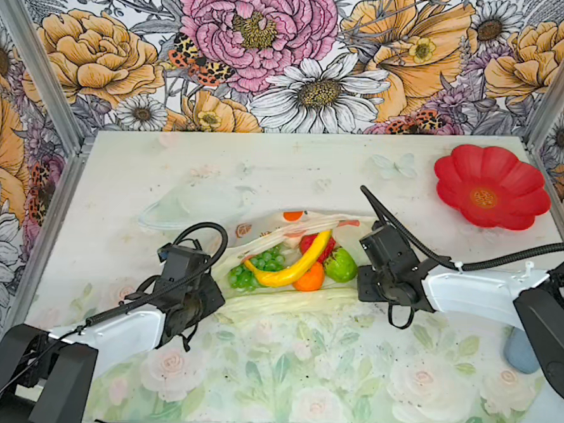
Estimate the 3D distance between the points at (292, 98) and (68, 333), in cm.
81.1
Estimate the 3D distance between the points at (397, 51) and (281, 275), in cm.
56.5
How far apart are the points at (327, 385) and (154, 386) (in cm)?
30.7
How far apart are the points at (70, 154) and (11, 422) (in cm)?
93.9
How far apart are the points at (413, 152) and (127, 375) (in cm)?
80.6
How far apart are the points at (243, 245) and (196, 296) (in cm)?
16.2
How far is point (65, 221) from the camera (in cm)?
108.4
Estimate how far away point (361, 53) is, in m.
1.088
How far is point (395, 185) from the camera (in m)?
1.157
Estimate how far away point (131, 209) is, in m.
1.097
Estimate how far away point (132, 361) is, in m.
0.880
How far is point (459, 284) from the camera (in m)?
0.625
